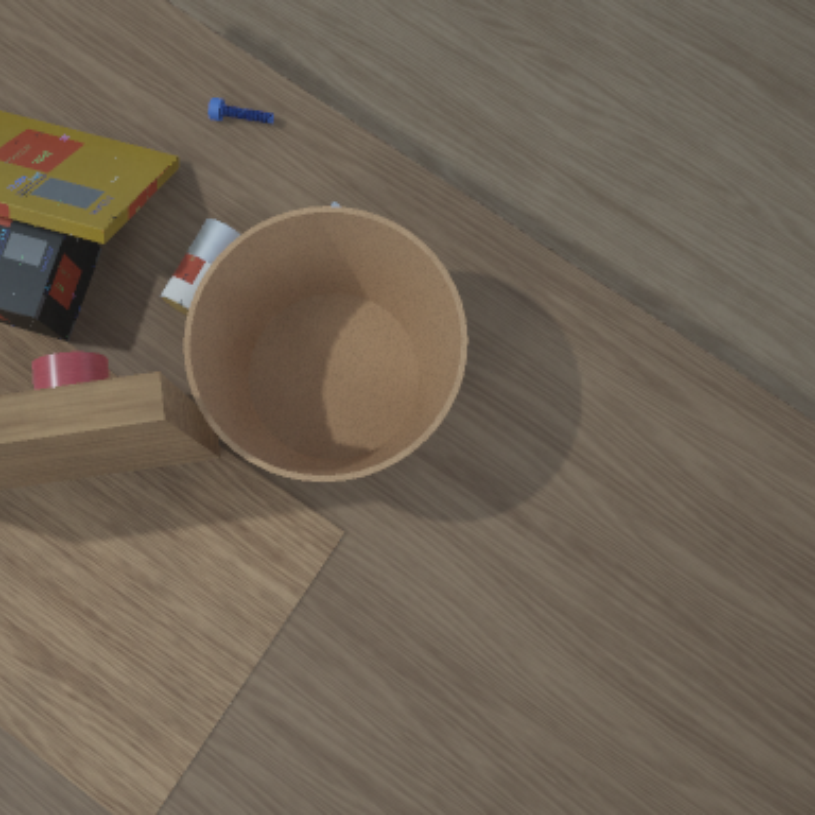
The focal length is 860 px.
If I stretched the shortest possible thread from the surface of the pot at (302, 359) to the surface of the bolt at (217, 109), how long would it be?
4.7 inches

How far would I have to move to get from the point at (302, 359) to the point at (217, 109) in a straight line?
7.4 inches

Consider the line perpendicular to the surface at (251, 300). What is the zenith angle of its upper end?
77 degrees

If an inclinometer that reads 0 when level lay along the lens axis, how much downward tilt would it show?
79 degrees

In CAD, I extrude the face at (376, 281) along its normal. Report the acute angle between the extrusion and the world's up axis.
76 degrees

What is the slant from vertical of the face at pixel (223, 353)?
13 degrees

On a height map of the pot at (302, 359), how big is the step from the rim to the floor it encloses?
3.5 inches

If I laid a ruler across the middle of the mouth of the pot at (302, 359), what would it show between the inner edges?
6.0 inches

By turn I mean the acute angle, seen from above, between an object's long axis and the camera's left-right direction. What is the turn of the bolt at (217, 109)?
11 degrees

